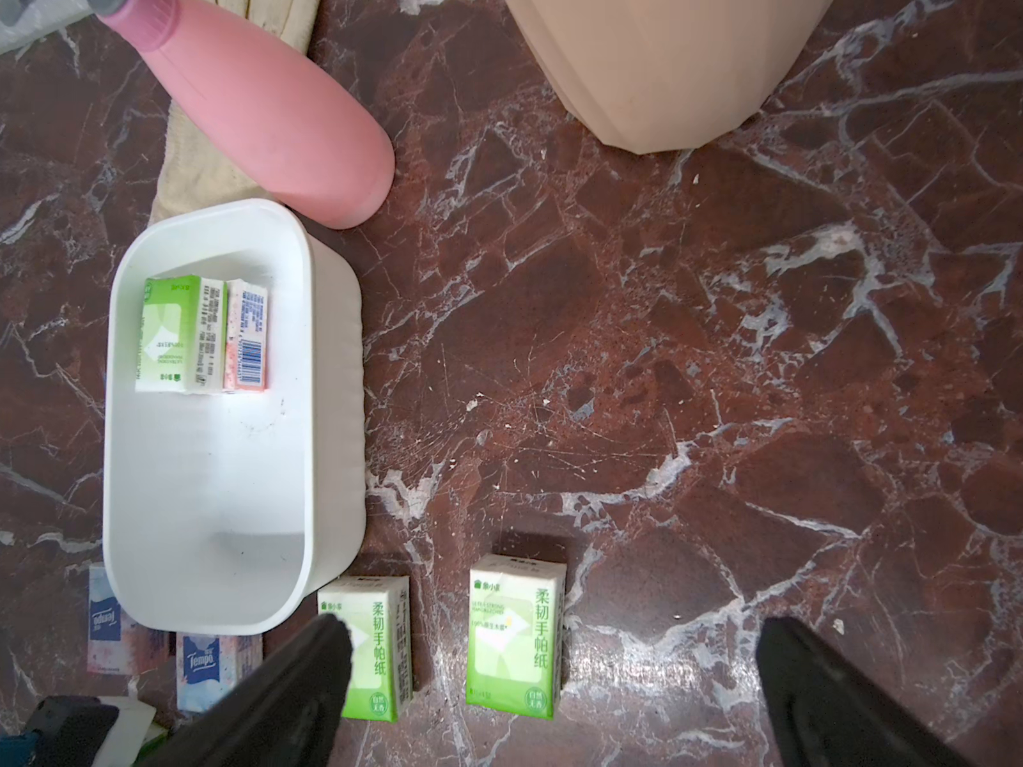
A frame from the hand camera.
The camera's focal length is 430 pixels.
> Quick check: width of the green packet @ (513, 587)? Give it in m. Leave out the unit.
0.053
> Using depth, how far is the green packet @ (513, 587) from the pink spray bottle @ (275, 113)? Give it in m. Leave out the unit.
0.286
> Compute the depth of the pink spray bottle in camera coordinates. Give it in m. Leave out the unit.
0.243
